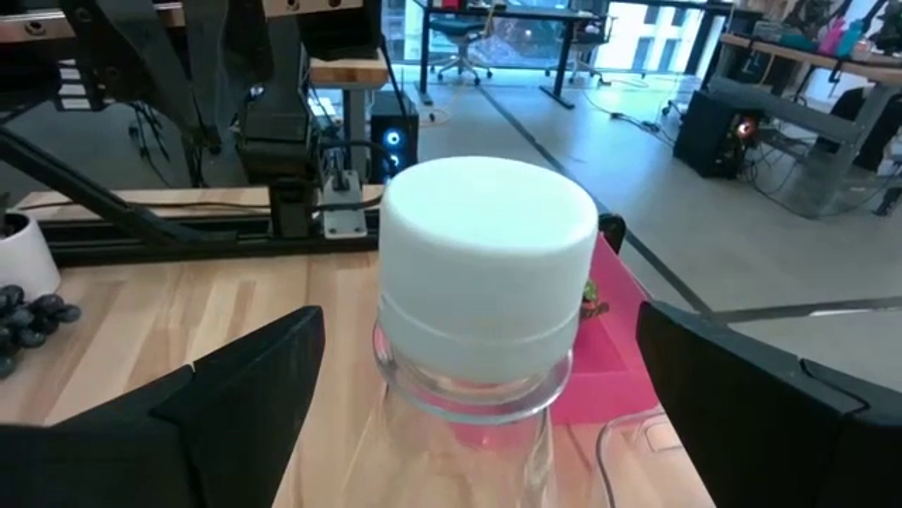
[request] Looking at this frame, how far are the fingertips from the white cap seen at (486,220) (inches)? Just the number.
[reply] 2.3
